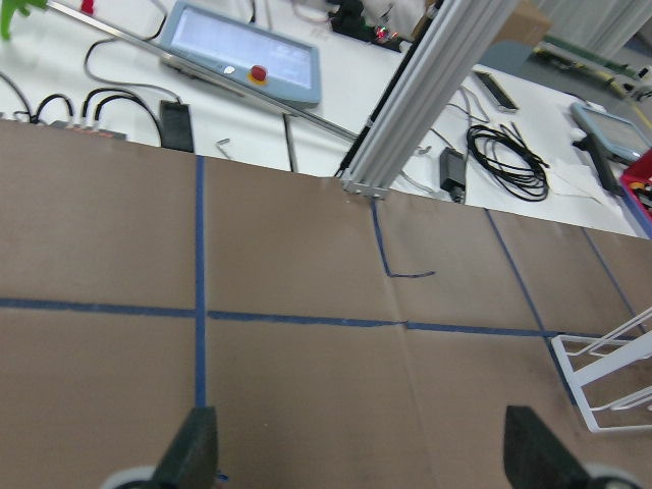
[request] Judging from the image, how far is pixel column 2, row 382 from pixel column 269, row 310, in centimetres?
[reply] 23.6cm
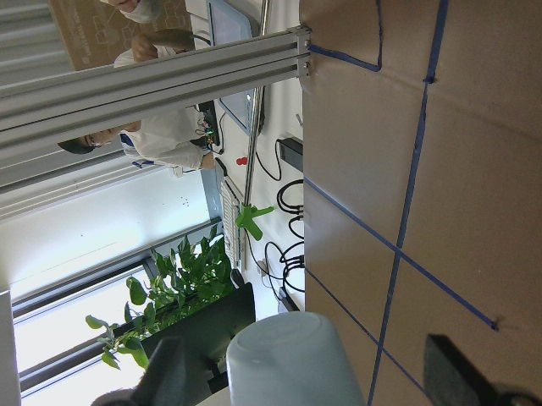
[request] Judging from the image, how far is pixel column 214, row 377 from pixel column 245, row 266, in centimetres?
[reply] 47.8cm
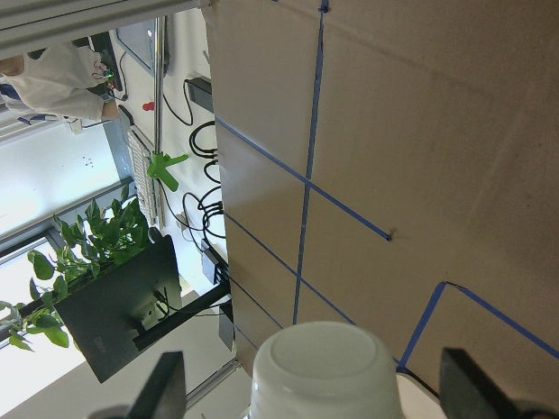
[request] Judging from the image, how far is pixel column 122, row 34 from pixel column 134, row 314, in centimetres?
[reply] 73.1cm
